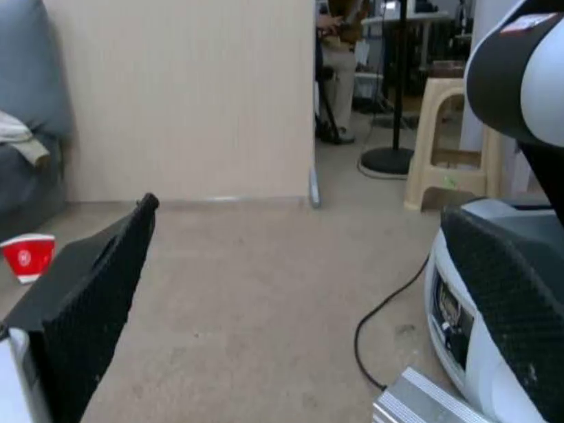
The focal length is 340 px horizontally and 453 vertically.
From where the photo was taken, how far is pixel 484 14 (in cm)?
157.5

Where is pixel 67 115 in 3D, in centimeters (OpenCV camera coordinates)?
(-94.2, -31.4, 144.7)

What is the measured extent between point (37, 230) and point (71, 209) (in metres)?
0.19

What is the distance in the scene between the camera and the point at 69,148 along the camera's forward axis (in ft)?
5.01

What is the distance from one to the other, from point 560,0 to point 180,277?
988 mm

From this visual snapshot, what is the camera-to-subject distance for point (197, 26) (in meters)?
1.39

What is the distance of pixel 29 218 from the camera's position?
4.318 feet

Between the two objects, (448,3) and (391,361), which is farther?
(448,3)

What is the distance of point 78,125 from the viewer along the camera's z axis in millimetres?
1501

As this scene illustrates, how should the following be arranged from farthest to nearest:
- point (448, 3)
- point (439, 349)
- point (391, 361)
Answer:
point (448, 3)
point (391, 361)
point (439, 349)

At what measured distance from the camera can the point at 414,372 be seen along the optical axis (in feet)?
2.09

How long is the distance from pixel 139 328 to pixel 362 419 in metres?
0.56

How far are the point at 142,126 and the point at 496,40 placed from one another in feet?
4.46

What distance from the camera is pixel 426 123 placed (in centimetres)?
134.8

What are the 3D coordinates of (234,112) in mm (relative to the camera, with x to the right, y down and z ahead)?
(-208, -323, 1476)

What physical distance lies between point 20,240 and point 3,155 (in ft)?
1.13

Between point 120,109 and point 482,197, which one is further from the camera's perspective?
point 120,109

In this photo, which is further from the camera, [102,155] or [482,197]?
[102,155]

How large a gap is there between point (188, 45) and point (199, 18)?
0.301 feet

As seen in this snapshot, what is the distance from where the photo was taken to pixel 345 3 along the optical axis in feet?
8.81

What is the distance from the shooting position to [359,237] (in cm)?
122.6

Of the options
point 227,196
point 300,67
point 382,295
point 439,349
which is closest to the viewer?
point 439,349

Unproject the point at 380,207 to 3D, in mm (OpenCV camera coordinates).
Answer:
(421, -12, 1457)
